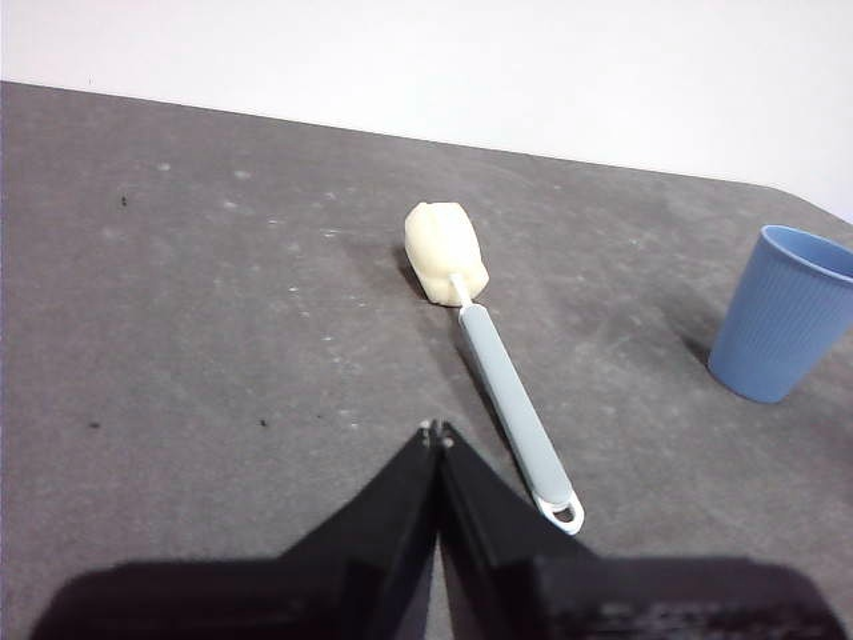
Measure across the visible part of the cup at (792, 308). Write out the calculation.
Physical span ≈ 12.7 cm
Opposite edges: (755, 399), (822, 238)
Apparent span = √((822 - 755)² + (399 - 238)²) = 174 px
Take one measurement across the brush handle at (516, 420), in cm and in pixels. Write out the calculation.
Physical span ≈ 1.9 cm
Opposite edges: (504, 426), (536, 412)
Apparent span = √((536 - 504)² + (426 - 412)²) = 35 px
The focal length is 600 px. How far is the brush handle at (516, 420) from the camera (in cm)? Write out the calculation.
Depth = focal length × physical span / apparent span = 600 × 1.9 / 35 = 32.6 cm
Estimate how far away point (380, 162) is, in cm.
69.8
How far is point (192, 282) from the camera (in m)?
0.391
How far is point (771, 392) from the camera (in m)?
0.433
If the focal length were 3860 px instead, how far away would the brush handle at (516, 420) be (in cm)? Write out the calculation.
Depth = focal length × physical span / apparent span = 3860 × 1.9 / 35 = 209.5 cm
